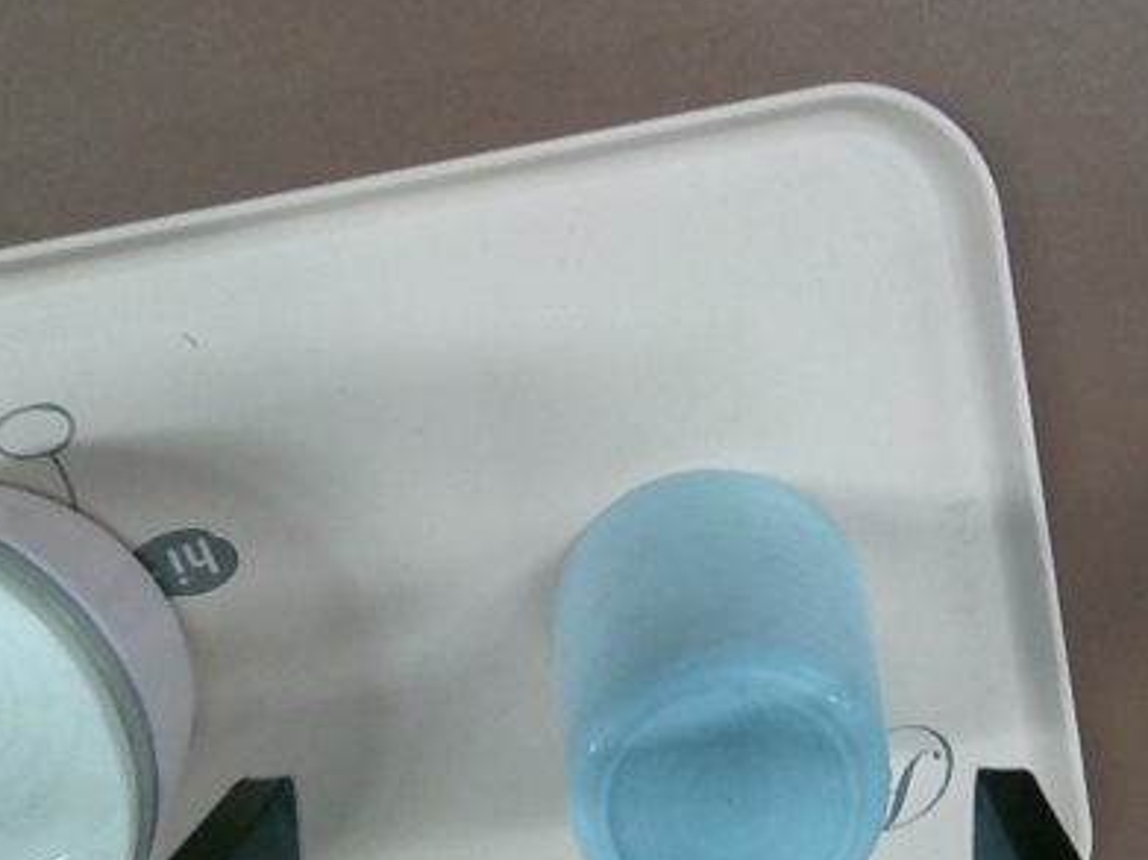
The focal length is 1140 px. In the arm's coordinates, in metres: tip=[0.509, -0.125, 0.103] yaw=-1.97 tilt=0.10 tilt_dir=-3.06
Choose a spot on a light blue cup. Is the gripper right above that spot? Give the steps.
Light blue cup: pixel (714, 653)
Where the gripper would land: (644, 731)
Offset right in the picture ≈ 0.012 m
Offset up in the picture ≈ 0.010 m
Picture right, in the arm's axes = (cos(yaw), sin(yaw)) = (cos(-1.97), sin(-1.97)) = (-0.389, -0.921)
Picture up, in the arm's axes = (-sin(yaw), cos(yaw)) = (0.921, -0.389)
Move = offset right × picture right + offset up × picture up = 0.012 × (-0.389, -0.921) + 0.010 × (0.921, -0.389) = (0.005, -0.015) m
Target = tip + move = (0.509, -0.125) + (0.005, -0.015) = (0.514, -0.140) m
Distance to move = √(0.005² + (-0.015)²) = 0.016 m
Lined up (within 0.02 m)? 0.016 < 0.02, so yes
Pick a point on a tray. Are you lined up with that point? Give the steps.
Tray: pixel (356, 403)
Where the gripper would land: (644, 731)
Offset right in the picture ≈ -0.066 m
Offset up in the picture ≈ 0.036 m
Picture right, in the arm's axes = (cos(yaw), sin(yaw)) = (cos(-1.97), sin(-1.97)) = (-0.389, -0.921)
Picture up, in the arm's axes = (-sin(yaw), cos(yaw)) = (0.921, -0.389)
Move = offset right × picture right + offset up × picture up = -0.066 × (-0.389, -0.921) + 0.036 × (0.921, -0.389) = (0.059, 0.047) m
Target = tip + move = (0.509, -0.125) + (0.059, 0.047) = (0.568, -0.078) m
Distance to move = √(0.059² + 0.047²) = 0.075 m
Lined up (within 0.02 m)? 0.075 ≥ 0.02, so no
